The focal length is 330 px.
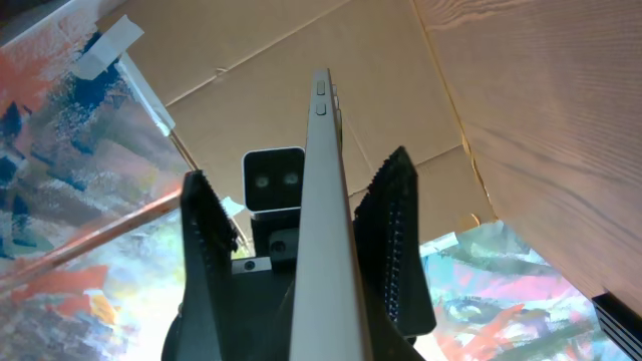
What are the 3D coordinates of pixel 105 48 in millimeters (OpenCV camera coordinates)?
(-457, -281, 693)

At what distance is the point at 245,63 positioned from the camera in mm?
684

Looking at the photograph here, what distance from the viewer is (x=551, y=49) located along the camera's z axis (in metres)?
0.307

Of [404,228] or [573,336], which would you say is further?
[573,336]

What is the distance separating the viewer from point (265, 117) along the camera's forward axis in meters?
0.721

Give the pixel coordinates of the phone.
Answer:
[323, 150]

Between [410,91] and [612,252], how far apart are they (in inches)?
17.24

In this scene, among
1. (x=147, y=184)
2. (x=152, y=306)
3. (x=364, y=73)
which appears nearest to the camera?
(x=364, y=73)

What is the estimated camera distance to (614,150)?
289mm

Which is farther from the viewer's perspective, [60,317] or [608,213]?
[60,317]

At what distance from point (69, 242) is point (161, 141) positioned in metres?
0.417

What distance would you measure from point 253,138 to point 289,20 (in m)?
0.259

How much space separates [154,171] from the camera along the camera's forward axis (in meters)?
0.787

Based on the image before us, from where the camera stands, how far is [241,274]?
0.575 feet

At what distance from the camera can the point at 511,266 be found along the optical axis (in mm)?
848

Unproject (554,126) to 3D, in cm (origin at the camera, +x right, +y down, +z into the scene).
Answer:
(26.6, -5.9, 36.3)

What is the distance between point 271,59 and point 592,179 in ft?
1.876

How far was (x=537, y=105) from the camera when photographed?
37.8cm
